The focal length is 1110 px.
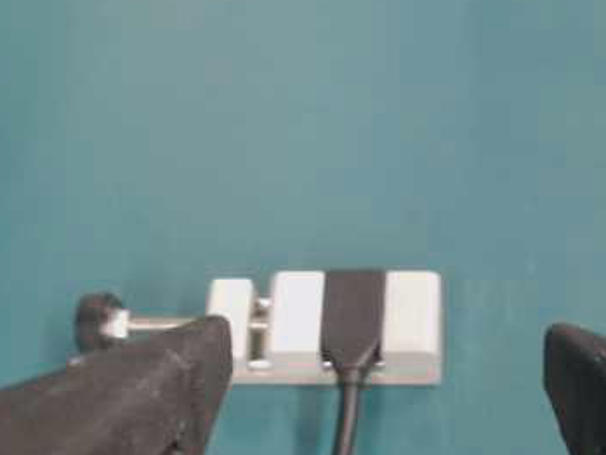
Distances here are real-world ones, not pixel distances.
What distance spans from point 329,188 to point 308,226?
1.6 centimetres

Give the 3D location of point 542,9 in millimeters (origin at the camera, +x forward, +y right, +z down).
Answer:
(388, 84, -77)

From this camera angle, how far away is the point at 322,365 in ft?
1.009

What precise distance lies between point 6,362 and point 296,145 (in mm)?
117

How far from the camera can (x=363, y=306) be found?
304 millimetres

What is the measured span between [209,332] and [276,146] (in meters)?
0.225

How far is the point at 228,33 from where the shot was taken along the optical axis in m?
0.406

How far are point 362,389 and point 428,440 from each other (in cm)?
2.5

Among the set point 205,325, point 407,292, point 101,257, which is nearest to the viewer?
point 205,325

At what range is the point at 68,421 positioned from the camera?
0.112 m

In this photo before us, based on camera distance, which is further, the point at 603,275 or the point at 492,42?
the point at 492,42

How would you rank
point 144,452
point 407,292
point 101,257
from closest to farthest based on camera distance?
point 144,452
point 407,292
point 101,257

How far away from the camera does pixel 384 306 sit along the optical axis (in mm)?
303

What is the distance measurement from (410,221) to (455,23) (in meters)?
0.084

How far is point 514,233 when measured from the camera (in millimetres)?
340

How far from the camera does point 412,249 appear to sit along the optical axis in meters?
0.343

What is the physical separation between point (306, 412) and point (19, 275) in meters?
0.110

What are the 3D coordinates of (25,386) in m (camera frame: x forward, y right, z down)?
(0.124, -0.031, 0.018)

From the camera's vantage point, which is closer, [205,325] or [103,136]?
[205,325]

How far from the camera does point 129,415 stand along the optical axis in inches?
4.72

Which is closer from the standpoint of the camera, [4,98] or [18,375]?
[18,375]

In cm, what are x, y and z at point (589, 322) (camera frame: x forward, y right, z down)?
(31.9, 8.4, 2.8)

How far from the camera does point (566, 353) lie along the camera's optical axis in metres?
0.151
